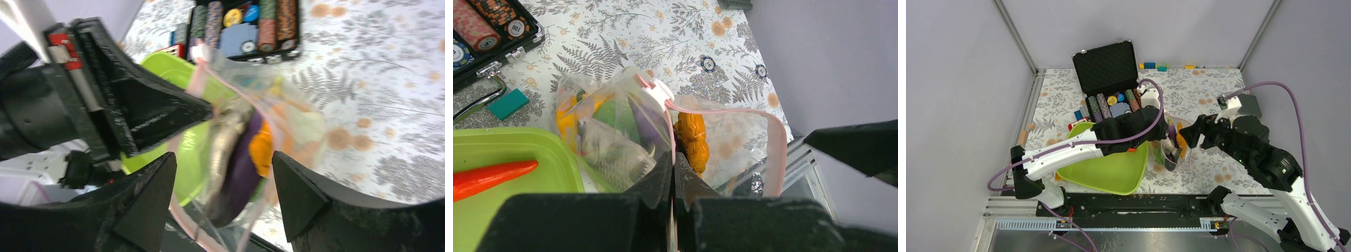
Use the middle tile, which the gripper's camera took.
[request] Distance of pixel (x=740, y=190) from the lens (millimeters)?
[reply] 513 millimeters.
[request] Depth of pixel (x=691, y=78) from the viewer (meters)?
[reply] 0.510 meters.
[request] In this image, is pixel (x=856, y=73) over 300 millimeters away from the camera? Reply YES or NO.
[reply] YES.
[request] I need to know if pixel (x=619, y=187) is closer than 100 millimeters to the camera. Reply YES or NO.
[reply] NO.
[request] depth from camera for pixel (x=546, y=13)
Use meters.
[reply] 0.402 meters.
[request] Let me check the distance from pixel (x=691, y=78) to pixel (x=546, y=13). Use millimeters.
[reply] 303 millimeters.
